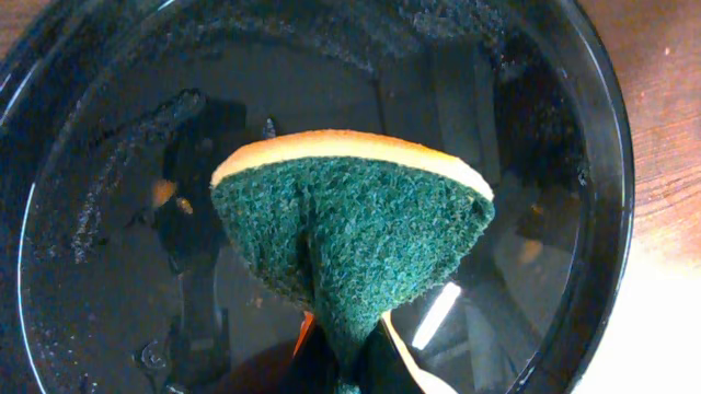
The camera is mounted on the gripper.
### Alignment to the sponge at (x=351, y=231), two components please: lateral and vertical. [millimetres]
right by 1 millimeter, then up by 35 millimeters

